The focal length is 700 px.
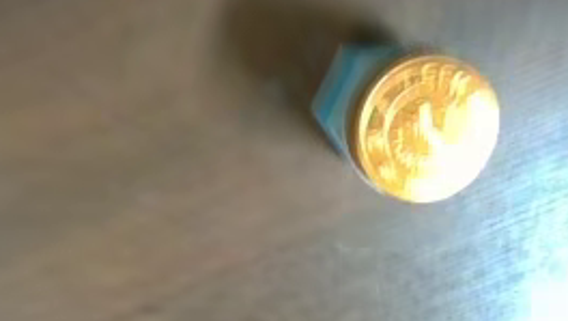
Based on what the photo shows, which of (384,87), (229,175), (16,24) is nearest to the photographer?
(384,87)

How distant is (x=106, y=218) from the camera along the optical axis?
23.2 cm

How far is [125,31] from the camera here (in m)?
0.22

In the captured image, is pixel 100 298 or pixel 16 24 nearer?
pixel 16 24

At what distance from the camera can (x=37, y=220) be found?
0.23 m

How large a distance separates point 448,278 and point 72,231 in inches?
5.31

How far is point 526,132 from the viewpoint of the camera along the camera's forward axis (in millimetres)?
246

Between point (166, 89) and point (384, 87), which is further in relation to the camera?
point (166, 89)

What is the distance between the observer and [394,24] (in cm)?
23.1

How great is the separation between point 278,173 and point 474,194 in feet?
0.23

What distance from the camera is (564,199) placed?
10.00 inches

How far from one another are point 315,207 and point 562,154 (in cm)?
8.8

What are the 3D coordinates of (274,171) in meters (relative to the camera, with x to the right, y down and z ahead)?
(-0.004, 0.004, 0.237)

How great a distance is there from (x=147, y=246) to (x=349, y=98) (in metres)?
0.09

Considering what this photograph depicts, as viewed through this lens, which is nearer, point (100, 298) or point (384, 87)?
point (384, 87)

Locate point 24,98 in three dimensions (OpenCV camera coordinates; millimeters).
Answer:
(-83, -20, 220)

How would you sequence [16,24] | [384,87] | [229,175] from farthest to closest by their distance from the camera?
[229,175] → [16,24] → [384,87]

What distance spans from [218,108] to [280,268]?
60 millimetres

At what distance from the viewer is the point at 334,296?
0.25 meters

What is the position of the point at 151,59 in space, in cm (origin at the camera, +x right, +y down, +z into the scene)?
(-4.2, -3.2, 22.3)

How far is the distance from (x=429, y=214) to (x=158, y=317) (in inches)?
4.03

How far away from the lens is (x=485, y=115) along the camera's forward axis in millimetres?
188

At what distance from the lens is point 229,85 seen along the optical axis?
228 mm
